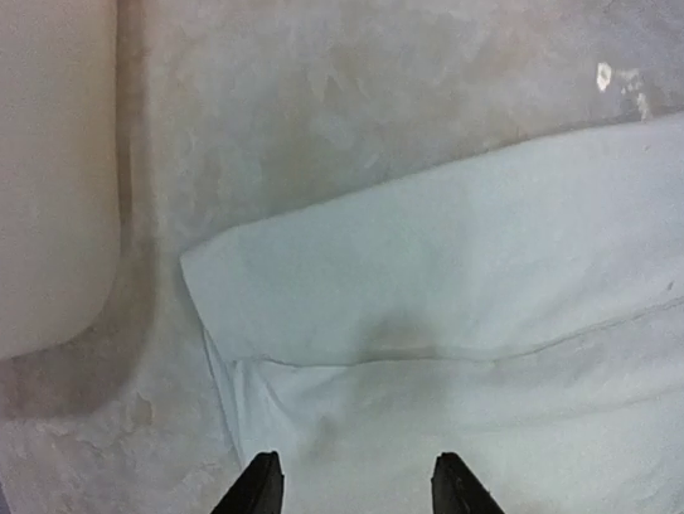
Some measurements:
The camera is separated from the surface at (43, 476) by 228 mm.
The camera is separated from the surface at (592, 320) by 183 mm.
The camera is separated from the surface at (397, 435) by 194 mm.
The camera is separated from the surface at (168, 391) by 215 mm.
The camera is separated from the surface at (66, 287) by 186 mm.
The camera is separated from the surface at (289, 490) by 201 mm.
